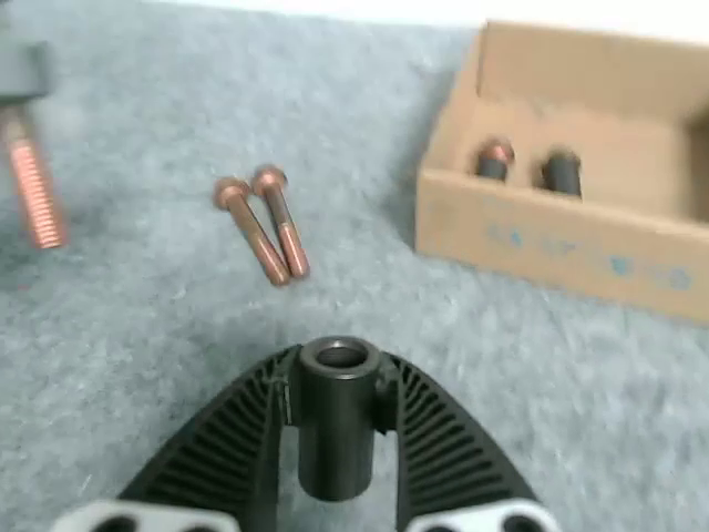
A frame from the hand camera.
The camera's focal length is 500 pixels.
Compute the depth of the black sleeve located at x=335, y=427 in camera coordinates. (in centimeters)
10.9 cm
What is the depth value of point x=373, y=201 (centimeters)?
28.4 cm
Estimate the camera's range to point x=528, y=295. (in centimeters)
23.7 cm
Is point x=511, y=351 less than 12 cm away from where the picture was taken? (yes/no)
no
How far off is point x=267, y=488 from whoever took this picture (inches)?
3.5 in
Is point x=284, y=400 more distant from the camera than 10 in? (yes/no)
no
